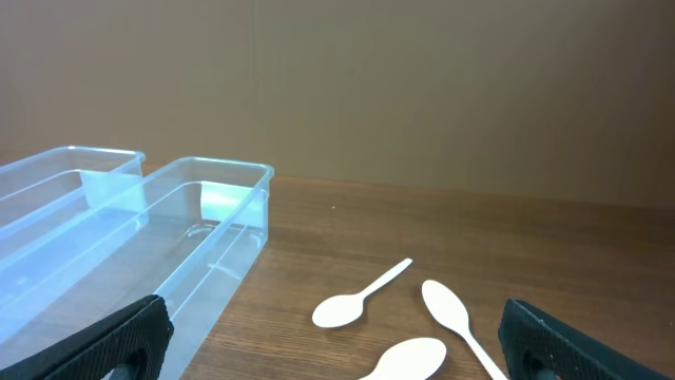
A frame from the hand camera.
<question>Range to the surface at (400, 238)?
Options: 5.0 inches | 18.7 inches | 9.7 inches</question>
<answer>18.7 inches</answer>
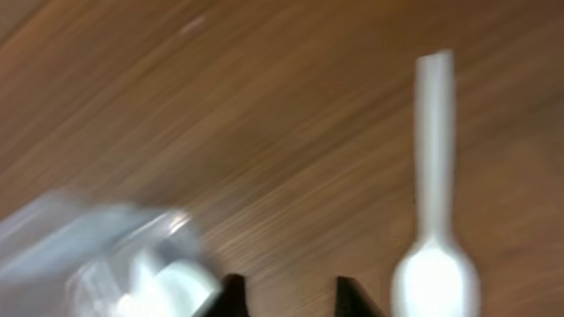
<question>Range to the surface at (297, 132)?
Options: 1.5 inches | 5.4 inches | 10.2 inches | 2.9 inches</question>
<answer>10.2 inches</answer>
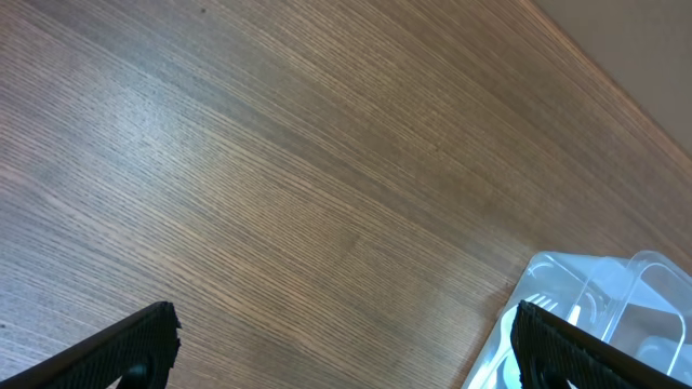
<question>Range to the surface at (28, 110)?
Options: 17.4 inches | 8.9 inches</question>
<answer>8.9 inches</answer>
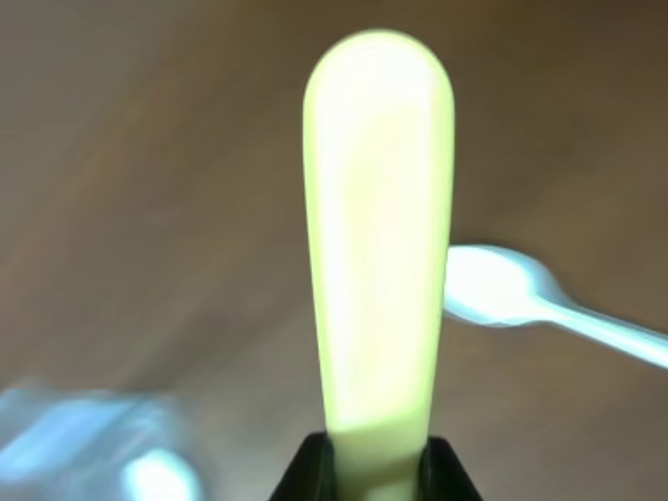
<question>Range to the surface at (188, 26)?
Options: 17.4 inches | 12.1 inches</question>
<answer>17.4 inches</answer>
